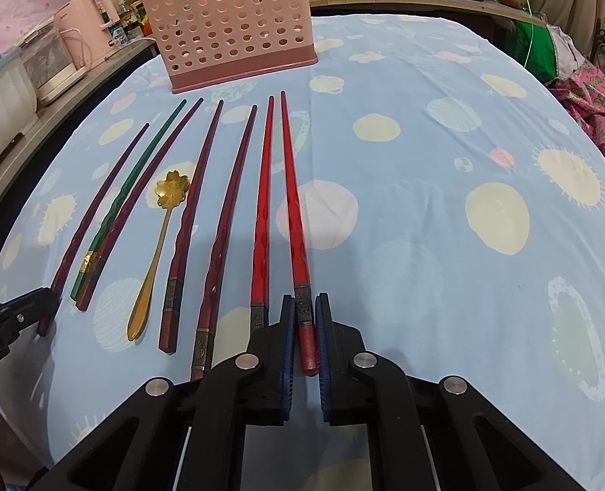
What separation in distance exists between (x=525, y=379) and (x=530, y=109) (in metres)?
0.247

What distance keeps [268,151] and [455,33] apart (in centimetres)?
42.1

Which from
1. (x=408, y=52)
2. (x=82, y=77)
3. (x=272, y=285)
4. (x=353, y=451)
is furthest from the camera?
(x=82, y=77)

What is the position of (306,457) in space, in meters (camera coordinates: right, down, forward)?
(0.001, 0.084, 0.093)

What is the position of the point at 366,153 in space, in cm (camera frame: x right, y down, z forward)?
(4.3, -6.1, 18.3)

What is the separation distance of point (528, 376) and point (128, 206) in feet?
0.901

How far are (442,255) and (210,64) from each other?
0.315 meters

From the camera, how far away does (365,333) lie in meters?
0.121

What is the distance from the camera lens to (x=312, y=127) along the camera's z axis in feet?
0.686

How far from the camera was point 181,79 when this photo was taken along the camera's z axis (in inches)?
11.53

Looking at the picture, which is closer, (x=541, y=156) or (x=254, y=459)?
(x=254, y=459)

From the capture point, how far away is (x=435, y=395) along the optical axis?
0.063 m

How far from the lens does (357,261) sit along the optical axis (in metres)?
0.141

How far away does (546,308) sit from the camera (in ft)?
0.348

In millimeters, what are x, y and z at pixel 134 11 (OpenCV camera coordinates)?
(-659, -892, 701)

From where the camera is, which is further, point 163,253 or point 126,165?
point 126,165

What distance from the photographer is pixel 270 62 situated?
0.943 ft

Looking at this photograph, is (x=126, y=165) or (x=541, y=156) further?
(x=126, y=165)

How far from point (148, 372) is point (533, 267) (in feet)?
0.680

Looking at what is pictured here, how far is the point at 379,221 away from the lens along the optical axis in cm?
15.2

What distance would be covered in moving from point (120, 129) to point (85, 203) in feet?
0.418

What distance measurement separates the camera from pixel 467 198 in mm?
150

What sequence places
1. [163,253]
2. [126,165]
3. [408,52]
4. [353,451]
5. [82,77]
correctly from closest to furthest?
[353,451] → [163,253] → [126,165] → [408,52] → [82,77]
